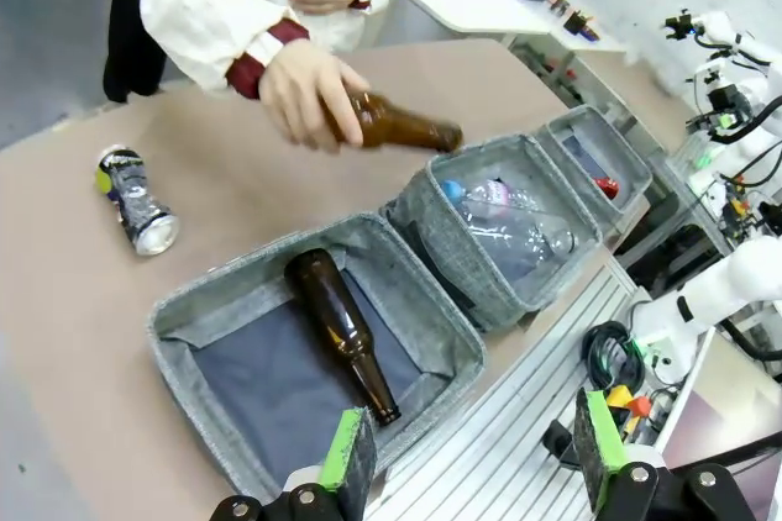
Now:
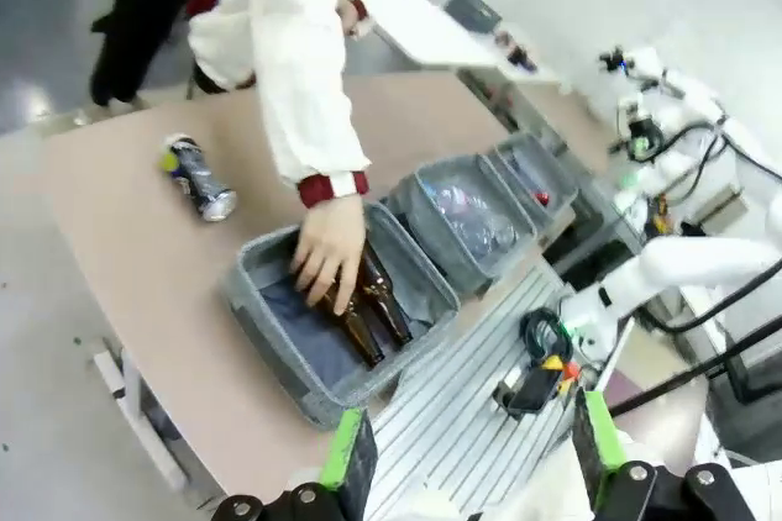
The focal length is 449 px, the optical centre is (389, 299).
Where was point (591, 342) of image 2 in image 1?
[666, 362]
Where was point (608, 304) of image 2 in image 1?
[688, 318]
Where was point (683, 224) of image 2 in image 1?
[762, 205]
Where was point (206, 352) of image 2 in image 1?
[135, 430]
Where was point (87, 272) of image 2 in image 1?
[6, 330]
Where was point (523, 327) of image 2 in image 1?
[586, 348]
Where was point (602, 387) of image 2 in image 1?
[677, 414]
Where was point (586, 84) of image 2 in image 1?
[653, 53]
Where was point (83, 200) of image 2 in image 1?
[8, 240]
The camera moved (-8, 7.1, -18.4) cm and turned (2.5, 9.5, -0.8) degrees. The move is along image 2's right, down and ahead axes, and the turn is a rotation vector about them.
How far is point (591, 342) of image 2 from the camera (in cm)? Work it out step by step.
In image 1: (666, 362)
Lens distortion: too large to triangulate
Estimated depth ≈ 111.9 cm
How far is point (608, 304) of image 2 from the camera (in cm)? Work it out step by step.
In image 1: (688, 318)
Lens distortion: too large to triangulate
Estimated depth ≈ 104.8 cm
